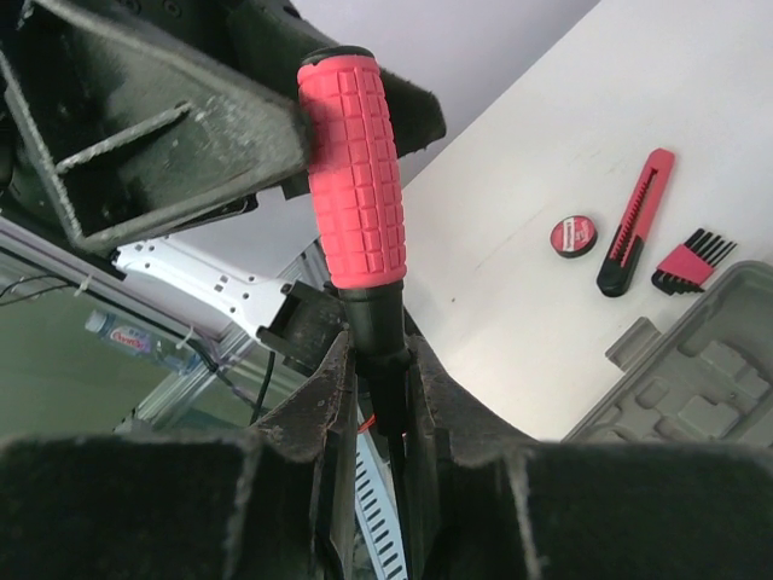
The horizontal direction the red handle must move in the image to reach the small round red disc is right.
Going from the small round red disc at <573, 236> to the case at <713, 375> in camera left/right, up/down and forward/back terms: 4.8 cm right, 11.1 cm down and 13.0 cm back.
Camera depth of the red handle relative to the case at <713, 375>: closer.
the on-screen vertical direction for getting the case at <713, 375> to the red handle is up
